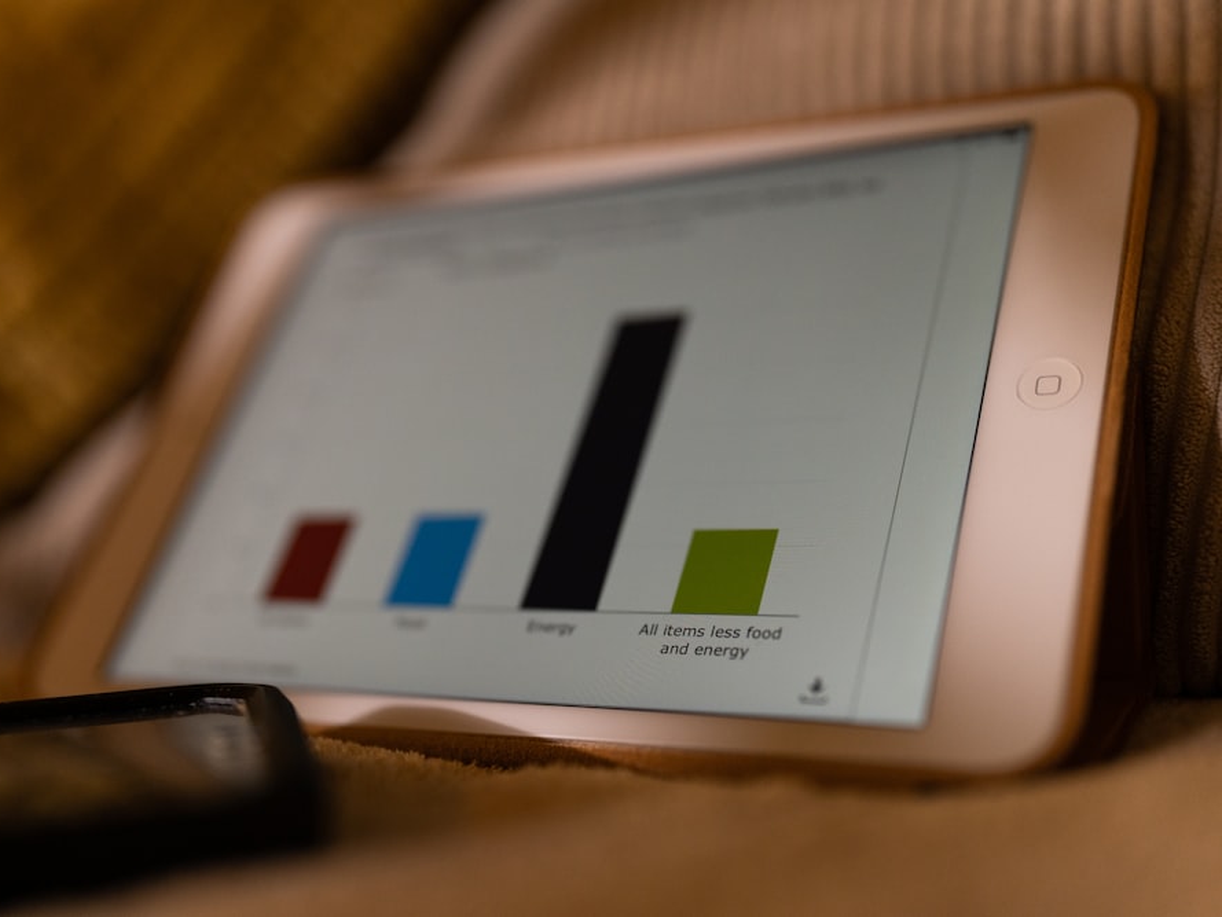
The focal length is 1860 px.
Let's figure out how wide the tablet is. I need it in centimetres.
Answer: 11 centimeters
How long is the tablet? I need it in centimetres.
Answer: 19 centimeters
